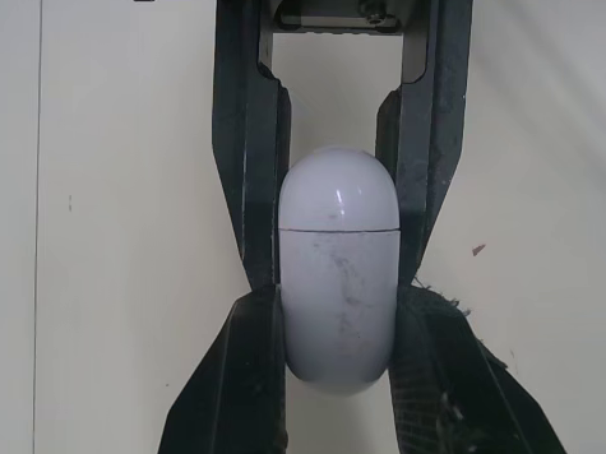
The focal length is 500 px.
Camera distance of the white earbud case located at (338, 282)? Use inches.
3.1 inches

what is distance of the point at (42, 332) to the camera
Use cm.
26.7 centimeters

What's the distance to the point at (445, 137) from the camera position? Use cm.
10.1 centimeters

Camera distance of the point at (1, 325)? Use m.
0.276 meters

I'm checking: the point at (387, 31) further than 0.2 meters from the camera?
no

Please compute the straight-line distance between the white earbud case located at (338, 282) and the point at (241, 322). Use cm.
1.7 centimeters

